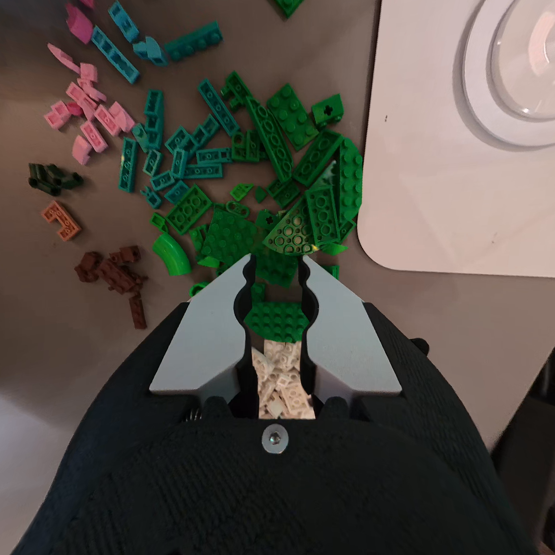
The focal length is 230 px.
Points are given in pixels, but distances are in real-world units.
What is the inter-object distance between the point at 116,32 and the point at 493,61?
20.4 centimetres

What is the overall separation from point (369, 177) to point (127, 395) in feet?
0.50

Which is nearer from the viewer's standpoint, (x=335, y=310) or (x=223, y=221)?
(x=335, y=310)

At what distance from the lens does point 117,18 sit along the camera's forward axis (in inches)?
4.97

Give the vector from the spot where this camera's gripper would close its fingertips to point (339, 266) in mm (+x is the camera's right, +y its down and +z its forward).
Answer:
(42, 6, 5)

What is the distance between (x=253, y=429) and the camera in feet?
0.17

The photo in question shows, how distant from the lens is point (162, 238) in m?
0.15

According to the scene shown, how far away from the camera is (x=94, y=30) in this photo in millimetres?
133

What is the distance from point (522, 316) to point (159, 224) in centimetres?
25.1

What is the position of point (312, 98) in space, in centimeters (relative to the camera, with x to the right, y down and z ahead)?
(2.0, -10.4, 13.4)

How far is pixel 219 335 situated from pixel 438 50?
0.577 ft

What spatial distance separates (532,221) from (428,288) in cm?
6.5

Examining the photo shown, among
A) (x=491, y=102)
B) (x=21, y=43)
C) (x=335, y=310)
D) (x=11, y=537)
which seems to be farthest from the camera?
(x=11, y=537)

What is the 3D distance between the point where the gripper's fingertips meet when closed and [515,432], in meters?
0.22

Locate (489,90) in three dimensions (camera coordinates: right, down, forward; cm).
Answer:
(10.8, -9.5, 11.8)

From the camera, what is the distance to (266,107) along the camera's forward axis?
138mm

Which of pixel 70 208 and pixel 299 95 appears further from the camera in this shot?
pixel 70 208

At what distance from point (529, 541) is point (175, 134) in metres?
0.20

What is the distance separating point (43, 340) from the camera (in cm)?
20.1

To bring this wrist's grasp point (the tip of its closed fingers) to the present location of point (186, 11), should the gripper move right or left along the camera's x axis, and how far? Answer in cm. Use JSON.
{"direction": "left", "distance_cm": 5.1}

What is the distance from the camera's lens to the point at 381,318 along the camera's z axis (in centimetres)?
8.7

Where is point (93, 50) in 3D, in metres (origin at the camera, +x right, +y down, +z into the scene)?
(-0.110, -0.136, 0.139)

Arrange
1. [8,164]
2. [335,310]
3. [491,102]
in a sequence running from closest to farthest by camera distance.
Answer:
[335,310] → [491,102] → [8,164]

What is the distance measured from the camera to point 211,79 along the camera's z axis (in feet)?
0.45

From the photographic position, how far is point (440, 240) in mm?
144

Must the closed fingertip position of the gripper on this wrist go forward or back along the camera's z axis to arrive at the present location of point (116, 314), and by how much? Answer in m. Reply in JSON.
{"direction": "forward", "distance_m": 0.034}
